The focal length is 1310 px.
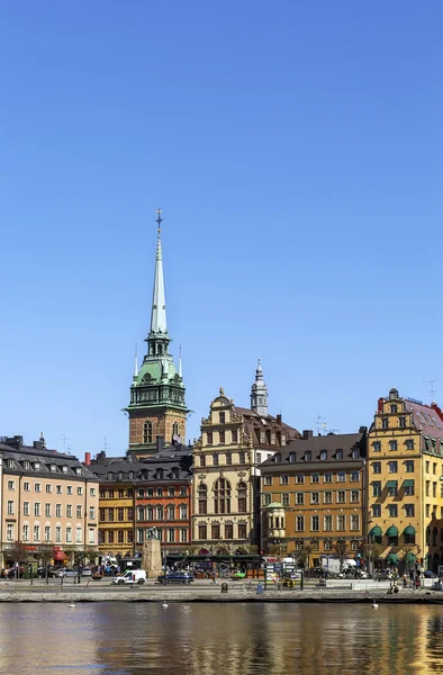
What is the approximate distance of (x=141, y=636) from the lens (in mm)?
65812

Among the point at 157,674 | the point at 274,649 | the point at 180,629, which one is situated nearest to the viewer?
the point at 157,674

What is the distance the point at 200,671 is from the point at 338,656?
25.3 ft

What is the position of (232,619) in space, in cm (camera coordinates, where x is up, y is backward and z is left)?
(-1671, -7788, -63)

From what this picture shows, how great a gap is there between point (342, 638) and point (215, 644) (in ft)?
21.8

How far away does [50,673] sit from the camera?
160 ft

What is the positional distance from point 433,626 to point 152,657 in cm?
2289

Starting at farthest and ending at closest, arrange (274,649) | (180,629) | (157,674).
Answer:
1. (180,629)
2. (274,649)
3. (157,674)

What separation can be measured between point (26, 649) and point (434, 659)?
1793cm

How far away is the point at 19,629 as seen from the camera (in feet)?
230

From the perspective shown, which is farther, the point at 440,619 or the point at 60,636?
the point at 440,619

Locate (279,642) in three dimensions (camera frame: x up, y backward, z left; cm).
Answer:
(-1427, -6134, -271)

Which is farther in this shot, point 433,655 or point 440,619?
point 440,619

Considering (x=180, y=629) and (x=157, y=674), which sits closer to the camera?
(x=157, y=674)

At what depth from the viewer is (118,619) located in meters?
78.6

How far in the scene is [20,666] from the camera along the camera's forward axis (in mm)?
51062

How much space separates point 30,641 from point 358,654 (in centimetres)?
1612

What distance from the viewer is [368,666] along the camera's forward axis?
51.2m

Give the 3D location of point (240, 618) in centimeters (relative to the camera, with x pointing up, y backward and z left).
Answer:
(-1687, -7894, -112)

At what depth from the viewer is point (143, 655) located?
183ft

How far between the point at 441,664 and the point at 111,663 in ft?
42.8

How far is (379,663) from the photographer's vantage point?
52.5m

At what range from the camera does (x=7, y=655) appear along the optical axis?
55.4m
